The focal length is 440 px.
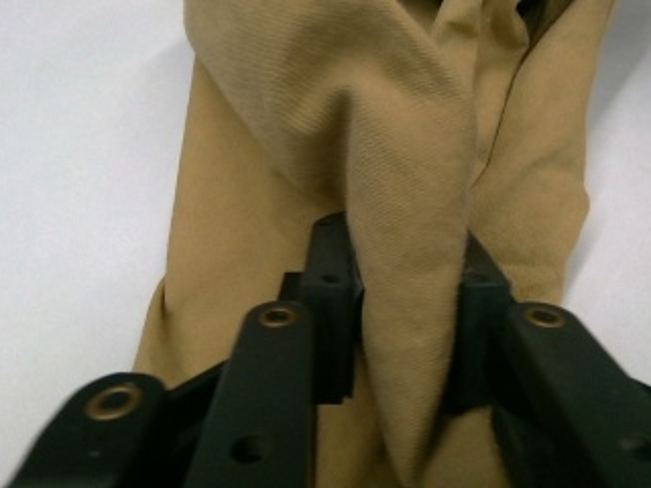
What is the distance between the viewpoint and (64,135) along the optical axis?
0.499 ft

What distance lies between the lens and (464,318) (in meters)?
0.07

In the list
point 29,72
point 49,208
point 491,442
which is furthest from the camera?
point 29,72

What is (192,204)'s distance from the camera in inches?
4.65

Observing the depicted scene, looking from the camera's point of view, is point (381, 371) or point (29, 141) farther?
point (29, 141)

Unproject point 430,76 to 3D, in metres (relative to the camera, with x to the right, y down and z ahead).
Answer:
(0.017, -0.027, 0.069)

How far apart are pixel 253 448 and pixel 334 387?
0.092ft

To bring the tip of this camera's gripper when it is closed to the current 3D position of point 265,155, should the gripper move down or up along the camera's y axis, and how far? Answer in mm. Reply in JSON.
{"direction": "up", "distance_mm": 26}

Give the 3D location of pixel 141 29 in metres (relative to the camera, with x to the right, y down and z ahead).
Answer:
(-0.069, -0.080, 0.169)

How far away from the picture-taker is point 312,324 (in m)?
0.07

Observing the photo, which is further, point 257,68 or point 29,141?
point 29,141

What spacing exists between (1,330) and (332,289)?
0.339 feet

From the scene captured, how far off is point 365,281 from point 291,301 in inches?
0.54

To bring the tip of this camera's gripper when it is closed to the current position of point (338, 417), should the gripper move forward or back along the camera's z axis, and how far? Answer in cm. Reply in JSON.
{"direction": "back", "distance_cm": 2.2}

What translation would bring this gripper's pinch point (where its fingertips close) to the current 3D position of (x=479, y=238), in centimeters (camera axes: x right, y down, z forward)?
(1.7, -0.3, -1.5)

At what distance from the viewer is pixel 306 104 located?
0.265ft

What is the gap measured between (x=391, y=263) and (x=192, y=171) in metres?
0.07

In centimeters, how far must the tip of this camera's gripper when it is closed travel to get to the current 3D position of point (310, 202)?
2.4

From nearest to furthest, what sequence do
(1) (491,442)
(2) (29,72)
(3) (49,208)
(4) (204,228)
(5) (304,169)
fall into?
(1) (491,442)
(5) (304,169)
(4) (204,228)
(3) (49,208)
(2) (29,72)

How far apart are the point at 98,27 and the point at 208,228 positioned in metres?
0.11

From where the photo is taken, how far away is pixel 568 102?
96 millimetres

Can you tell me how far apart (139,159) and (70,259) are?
3.7 centimetres

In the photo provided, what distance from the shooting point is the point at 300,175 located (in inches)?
3.84

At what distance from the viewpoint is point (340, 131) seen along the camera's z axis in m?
0.08

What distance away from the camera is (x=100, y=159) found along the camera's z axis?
0.480 ft

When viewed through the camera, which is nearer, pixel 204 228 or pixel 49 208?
pixel 204 228

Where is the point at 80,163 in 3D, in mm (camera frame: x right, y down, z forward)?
(-78, -26, 146)
